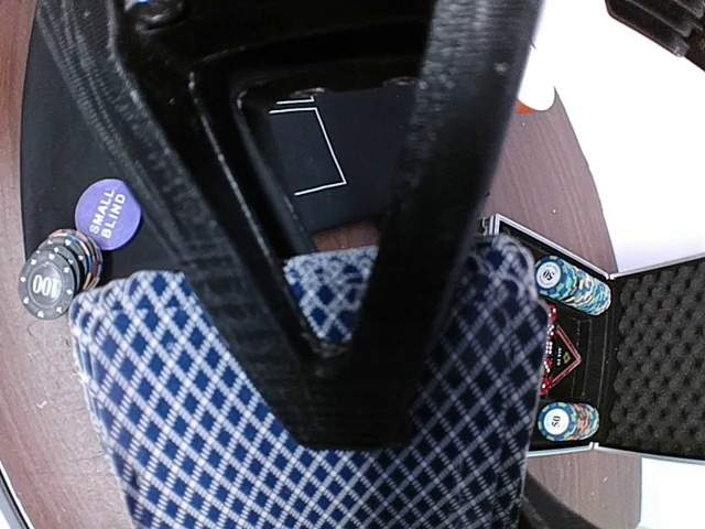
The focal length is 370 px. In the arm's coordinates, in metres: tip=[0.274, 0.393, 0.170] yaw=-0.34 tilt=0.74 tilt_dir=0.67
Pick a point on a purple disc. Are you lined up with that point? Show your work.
Purple disc: at (108, 214)
Where the gripper would land if it went straight down: (363, 462)
Offset right in the picture ≈ -0.106 m
Offset up in the picture ≈ 0.108 m
Picture right, in the arm's axes = (cos(yaw), sin(yaw)) = (cos(-0.34), sin(-0.34)) = (0.943, -0.333)
Picture up, in the arm's axes = (-sin(yaw), cos(yaw)) = (0.333, 0.943)
Move = offset right × picture right + offset up × picture up = -0.106 × (0.943, -0.333) + 0.108 × (0.333, 0.943) = (-0.064, 0.137) m
New position = tip + move = (0.274, 0.393) + (-0.064, 0.137) = (0.210, 0.530) m
Length of the move = √((-0.064)² + 0.137²) = 0.151 m
Lined up (within 0.02 m)? 0.151 ≥ 0.02, so no
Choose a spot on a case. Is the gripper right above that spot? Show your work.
Case: at (640, 374)
Where the gripper would land if it went straight down: (363, 462)
Offset right in the picture ≈ 0.373 m
Offset up in the picture ≈ -0.027 m, after correcting for the viewing angle (in raw pixels, the point is above the landing spot)
Picture right, in the arm's axes = (cos(yaw), sin(yaw)) = (cos(-0.34), sin(-0.34)) = (0.943, -0.333)
Picture up, in the arm's axes = (-sin(yaw), cos(yaw)) = (0.333, 0.943)
Move = offset right × picture right + offset up × picture up = 0.373 × (0.943, -0.333) + (-0.027) × (0.333, 0.943) = (0.343, -0.150) m
New position = tip + move = (0.274, 0.393) + (0.343, -0.150) = (0.617, 0.243) m
Length of the move = √(0.343² + (-0.150)²) = 0.374 m
Lined up (within 0.02 m)? 0.374 ≥ 0.02, so no
